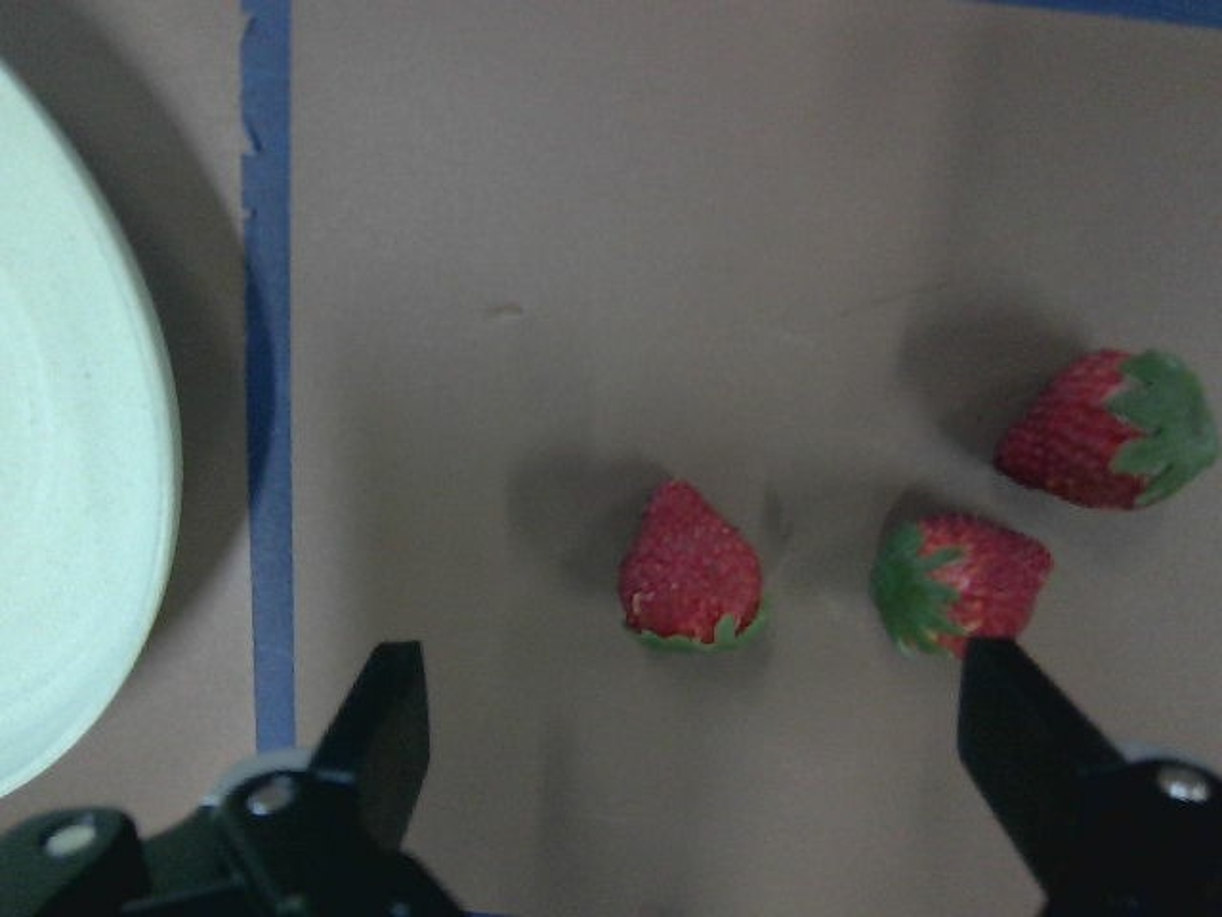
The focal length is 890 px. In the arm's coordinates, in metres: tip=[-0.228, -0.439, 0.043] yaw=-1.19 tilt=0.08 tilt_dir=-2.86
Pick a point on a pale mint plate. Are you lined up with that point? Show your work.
Pale mint plate: at (90, 467)
Going straight down, the gripper lands at: (687, 628)
Error right in the image ~ -0.123 m
Error up in the image ~ 0.030 m
Image right, in the arm's axes = (cos(yaw), sin(yaw)) = (cos(-1.19), sin(-1.19)) = (0.372, -0.928)
Image up, in the arm's axes = (-sin(yaw), cos(yaw)) = (0.928, 0.372)
Move = error right * image right + error up * image up = -0.123 * (0.372, -0.928) + 0.030 * (0.928, 0.372) = (-0.018, 0.125) m
Target = tip + move = (-0.228, -0.439) + (-0.018, 0.125) = (-0.246, -0.314) m
Length of the move = sqrt((-0.018)**2 + 0.125**2) = 0.126 m
Lined up (within 0.02 m)? 0.126 >= 0.02, so no
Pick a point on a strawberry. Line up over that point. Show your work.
Strawberry: at (1117, 430)
Going straight down, the gripper lands at: (687, 628)
Error right in the image ~ 0.078 m
Error up in the image ~ 0.039 m
Image right, in the arm's axes = (cos(yaw), sin(yaw)) = (cos(-1.19), sin(-1.19)) = (0.372, -0.928)
Image up, in the arm's axes = (-sin(yaw), cos(yaw)) = (0.928, 0.372)
Move = error right * image right + error up * image up = 0.078 * (0.372, -0.928) + 0.039 * (0.928, 0.372) = (0.065, -0.058) m
Target = tip + move = (-0.228, -0.439) + (0.065, -0.058) = (-0.163, -0.497) m
Length of the move = sqrt(0.065**2 + (-0.058)**2) = 0.087 m
Lined up before the move (within 0.02 m)? 0.087 >= 0.02, so no
